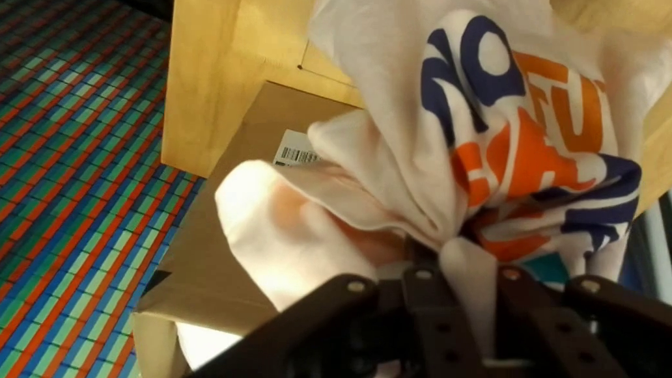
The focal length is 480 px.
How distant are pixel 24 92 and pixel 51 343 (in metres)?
0.524

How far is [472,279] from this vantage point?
0.127 metres

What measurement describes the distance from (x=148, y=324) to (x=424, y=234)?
0.252 meters

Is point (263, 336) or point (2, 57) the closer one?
point (263, 336)

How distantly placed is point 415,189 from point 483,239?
0.027m

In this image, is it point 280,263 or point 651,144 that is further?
point 651,144

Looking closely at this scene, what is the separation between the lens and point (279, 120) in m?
0.503

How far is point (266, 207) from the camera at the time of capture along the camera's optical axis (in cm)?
16.9

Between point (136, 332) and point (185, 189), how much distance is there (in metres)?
0.578

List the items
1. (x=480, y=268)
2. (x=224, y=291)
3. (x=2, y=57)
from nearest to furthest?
(x=480, y=268) < (x=224, y=291) < (x=2, y=57)

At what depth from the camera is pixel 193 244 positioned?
0.356 meters

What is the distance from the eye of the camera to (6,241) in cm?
72.6

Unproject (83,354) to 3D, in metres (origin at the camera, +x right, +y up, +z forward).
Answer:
(-0.337, -0.222, 0.652)

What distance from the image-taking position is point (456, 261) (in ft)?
0.441

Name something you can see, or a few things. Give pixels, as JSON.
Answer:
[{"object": "gathered cloth", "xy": [383, 36]}]

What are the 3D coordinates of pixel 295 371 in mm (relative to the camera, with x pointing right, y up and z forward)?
(-8, -37, 96)

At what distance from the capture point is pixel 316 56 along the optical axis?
528 mm

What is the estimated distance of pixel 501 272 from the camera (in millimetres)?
128
